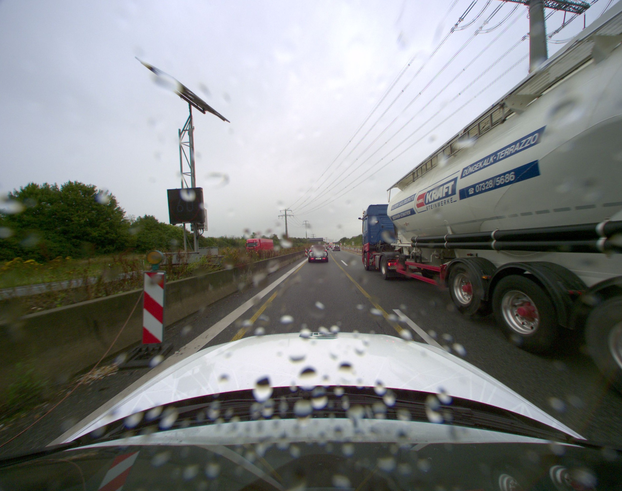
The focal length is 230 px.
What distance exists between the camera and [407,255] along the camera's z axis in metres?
8.88

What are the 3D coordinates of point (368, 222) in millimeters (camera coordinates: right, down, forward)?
(2939, -1162, 12736)

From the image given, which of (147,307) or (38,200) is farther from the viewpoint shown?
(38,200)

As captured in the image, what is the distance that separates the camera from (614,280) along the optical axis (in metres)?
2.66

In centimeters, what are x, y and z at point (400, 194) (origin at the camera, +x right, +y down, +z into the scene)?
(302, -175, 826)

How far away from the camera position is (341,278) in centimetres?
1055

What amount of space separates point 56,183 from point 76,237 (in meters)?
9.20

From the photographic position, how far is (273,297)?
699 cm

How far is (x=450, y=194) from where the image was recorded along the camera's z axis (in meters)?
4.84

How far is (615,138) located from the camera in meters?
2.22

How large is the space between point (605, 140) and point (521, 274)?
1789 mm

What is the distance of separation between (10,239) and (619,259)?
4644 centimetres

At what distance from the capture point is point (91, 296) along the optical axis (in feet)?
11.9

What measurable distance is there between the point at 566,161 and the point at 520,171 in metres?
0.55

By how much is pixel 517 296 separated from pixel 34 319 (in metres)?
5.99

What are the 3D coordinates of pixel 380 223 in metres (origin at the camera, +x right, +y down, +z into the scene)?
(3.56, -1.09, 12.67)

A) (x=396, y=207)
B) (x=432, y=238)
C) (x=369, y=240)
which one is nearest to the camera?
(x=432, y=238)

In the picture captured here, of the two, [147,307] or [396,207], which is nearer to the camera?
[147,307]

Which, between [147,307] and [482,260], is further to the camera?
[482,260]

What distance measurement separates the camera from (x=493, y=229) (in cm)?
417

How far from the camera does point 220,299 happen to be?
21.6 feet

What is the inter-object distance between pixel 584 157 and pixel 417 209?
4001 mm

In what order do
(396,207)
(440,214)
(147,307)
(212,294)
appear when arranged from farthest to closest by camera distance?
(396,207), (212,294), (440,214), (147,307)
